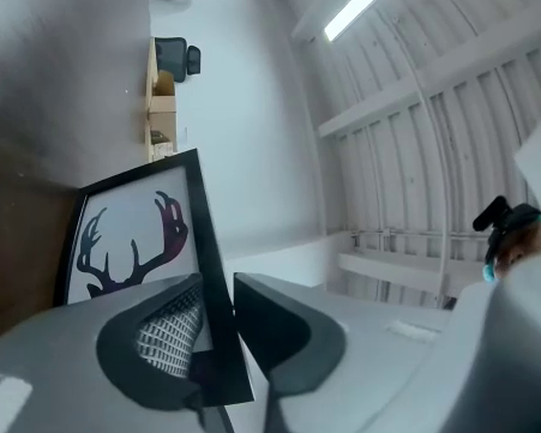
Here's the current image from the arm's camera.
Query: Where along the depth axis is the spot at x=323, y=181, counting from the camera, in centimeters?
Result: 216.1 centimeters
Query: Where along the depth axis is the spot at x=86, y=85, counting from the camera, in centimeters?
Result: 9.7 centimeters
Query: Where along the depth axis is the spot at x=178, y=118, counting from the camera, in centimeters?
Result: 137.9 centimeters
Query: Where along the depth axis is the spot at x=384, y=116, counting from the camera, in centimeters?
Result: 162.5 centimeters
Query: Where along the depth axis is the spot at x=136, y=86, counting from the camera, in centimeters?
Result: 32.2 centimeters
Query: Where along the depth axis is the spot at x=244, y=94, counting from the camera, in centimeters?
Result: 167.8 centimeters
